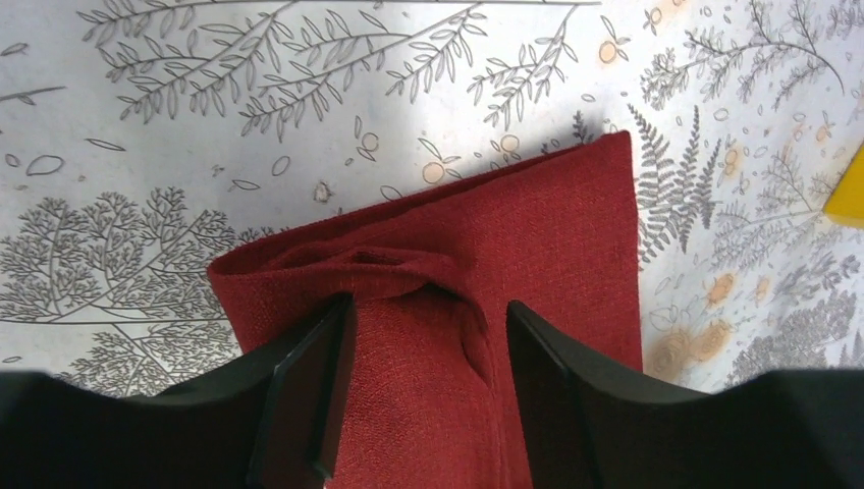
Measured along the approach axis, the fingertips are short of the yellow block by 4.6 in.
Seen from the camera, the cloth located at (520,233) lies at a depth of 6.8 in.
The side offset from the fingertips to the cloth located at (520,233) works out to 1.4 in right.
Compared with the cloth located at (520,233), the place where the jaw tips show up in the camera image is lower.
